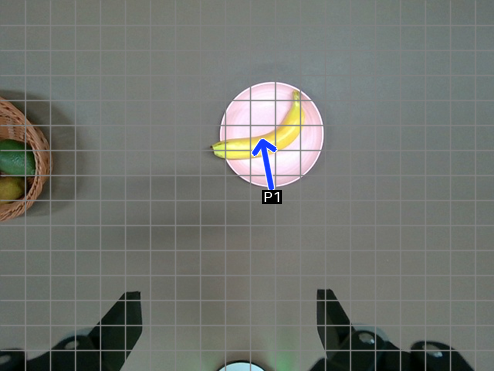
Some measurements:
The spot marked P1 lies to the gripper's right.
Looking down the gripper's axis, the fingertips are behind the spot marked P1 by forty-one centimetres.
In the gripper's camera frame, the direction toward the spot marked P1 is up.
